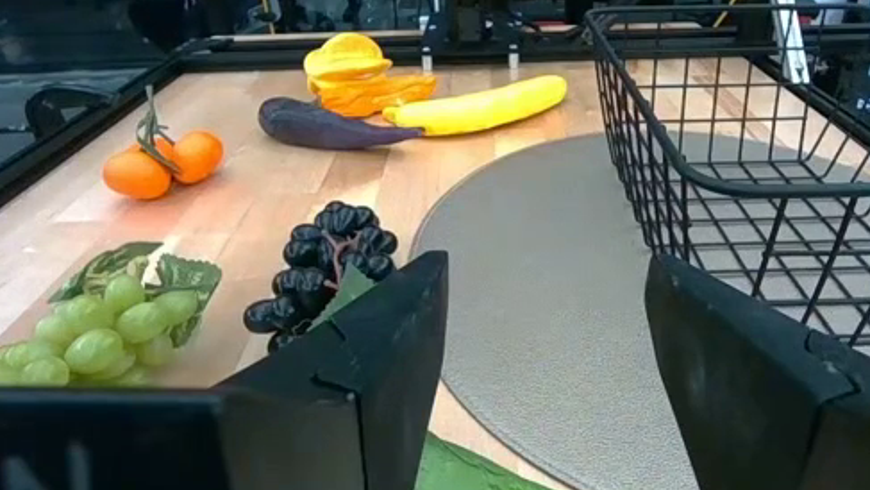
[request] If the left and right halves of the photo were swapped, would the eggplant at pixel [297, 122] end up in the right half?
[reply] Yes
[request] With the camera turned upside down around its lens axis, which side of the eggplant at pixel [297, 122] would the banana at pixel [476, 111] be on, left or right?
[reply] Left
